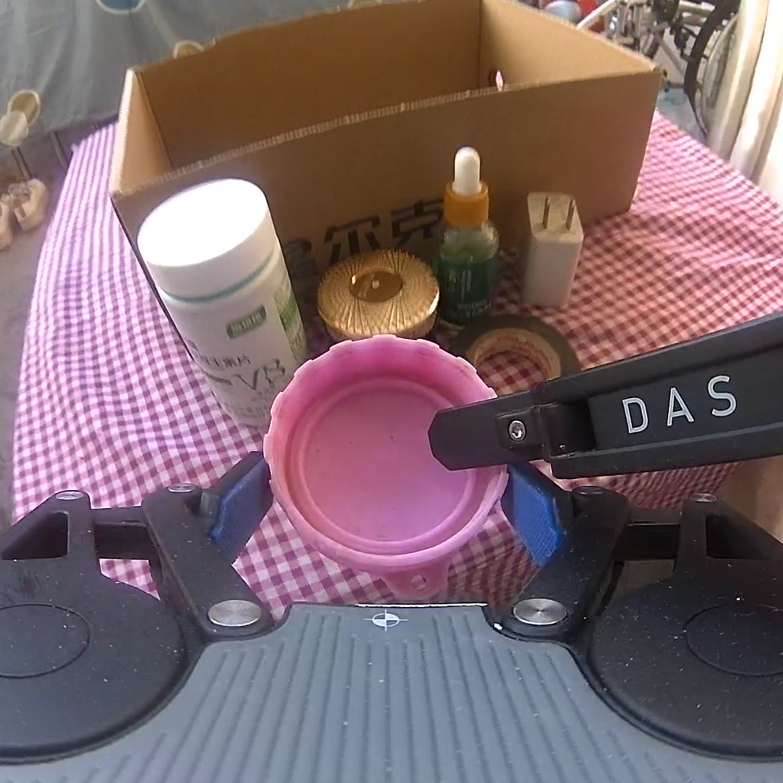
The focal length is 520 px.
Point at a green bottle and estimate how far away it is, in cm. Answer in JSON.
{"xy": [468, 244], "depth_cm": 22.1}
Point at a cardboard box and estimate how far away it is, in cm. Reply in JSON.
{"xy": [365, 148], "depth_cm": 21.3}
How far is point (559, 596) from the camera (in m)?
0.065
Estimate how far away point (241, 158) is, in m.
0.193
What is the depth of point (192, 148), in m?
0.373
